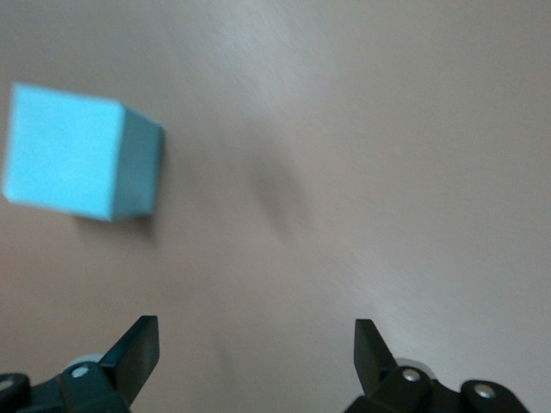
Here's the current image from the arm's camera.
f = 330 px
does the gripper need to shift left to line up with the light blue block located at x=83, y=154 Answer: Yes
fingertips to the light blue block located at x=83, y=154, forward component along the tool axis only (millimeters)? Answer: 19
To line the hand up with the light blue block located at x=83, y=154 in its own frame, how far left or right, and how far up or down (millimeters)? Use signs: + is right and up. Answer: [-93, 90]
